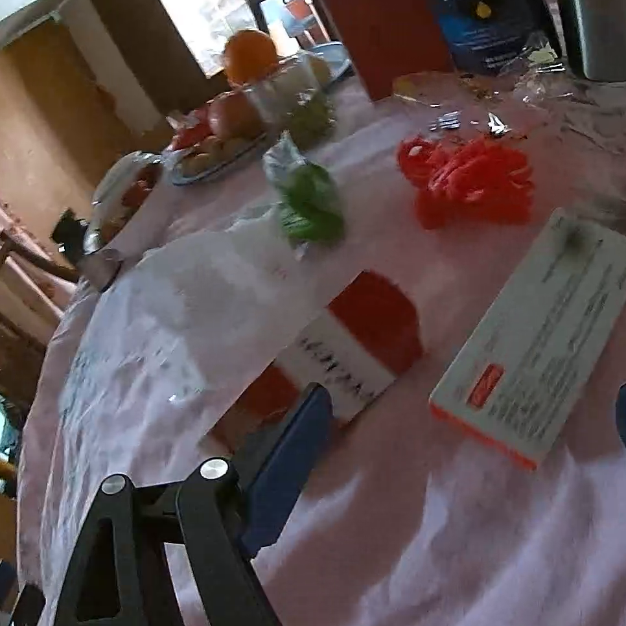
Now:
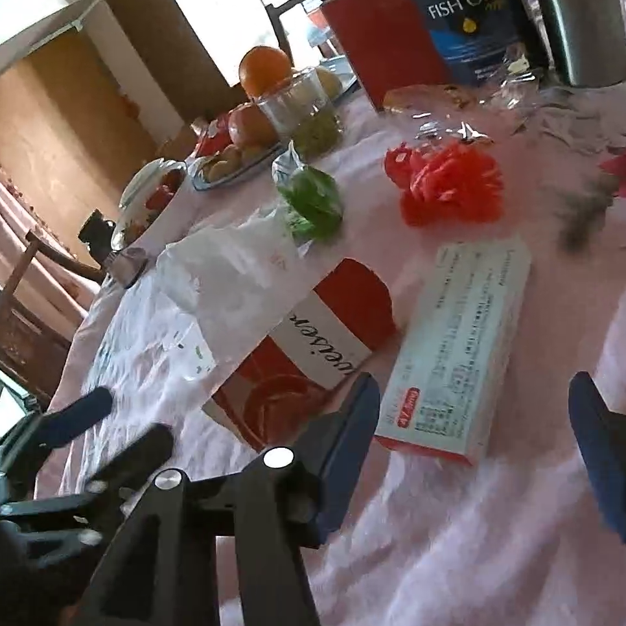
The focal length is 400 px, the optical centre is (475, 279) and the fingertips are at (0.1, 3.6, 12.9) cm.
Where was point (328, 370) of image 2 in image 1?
[346, 400]
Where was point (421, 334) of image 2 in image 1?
[459, 357]
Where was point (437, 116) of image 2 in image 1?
[457, 107]
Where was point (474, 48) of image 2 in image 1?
[486, 35]
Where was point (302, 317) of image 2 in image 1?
[314, 339]
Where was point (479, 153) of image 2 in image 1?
[508, 149]
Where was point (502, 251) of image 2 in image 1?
[541, 259]
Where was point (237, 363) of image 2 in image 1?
[238, 392]
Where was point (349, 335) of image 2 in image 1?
[370, 359]
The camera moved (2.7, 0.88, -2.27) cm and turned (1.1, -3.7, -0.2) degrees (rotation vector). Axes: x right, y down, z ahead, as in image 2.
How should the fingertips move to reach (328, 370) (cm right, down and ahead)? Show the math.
In image 1: (346, 400)
Lens distortion: small
With the camera's turn undone = (346, 400) rotated by (-1.1, 3.7, 0.2) degrees = (373, 406)
Disparity in x = 373 − 328 = 45 px
Pixels from centre = 373 − 475 = -102 px
Depth = (focal length × move right − pixels from centre × move ahead) ÷ disparity = (400 × 2.7 − (-102) × (-2.27)) ÷ 45 = (1080 − 231.54) ÷ 45 = 848.46 ÷ 45 = 18.9 cm
Right of the camera ≈ -7.4 cm
Down from the camera ≈ 4.5 cm
From the fingertips = (right, down, depth) − fingertips = (-7.4, 4.5, 18.9) − (0.1, 3.6, 12.9) = (-7.5, 0.9, 6.0) cm
Is that point where the fingertips would close? no
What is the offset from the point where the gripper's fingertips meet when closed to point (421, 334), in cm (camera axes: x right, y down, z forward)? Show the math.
In image 1: (459, 357)
Lens distortion: small
With the camera's turn undone = (459, 357) rotated by (-1.1, 3.7, 0.2) degrees = (485, 365)
Disparity in x = 485 − 421 = 64 px
Pixels from centre = 485 − 475 = 10 px
Depth = (focal length × move right − pixels from centre × move ahead) ÷ disparity = (400 × 2.7 − 10 × (-2.27)) ÷ 64 = (1080 − (-22.7)) ÷ 64 = 1102.7 ÷ 64 = 17.2 cm
Right of the camera = (x − centre x) × depth ÷ focal length = (421 − 475) × 17.2 ÷ 400 = -2.3 cm
Down from the camera = (y − centre y) × depth ÷ focal length = (334 − 279) × 17.2 ÷ 400 = 2.4 cm
From the fingertips = (right, down, depth) − fingertips = (-2.3, 2.4, 17.2) − (0.1, 3.6, 12.9) = (-2.4, -1.2, 4.3) cm
Is that point where the fingertips would close? no
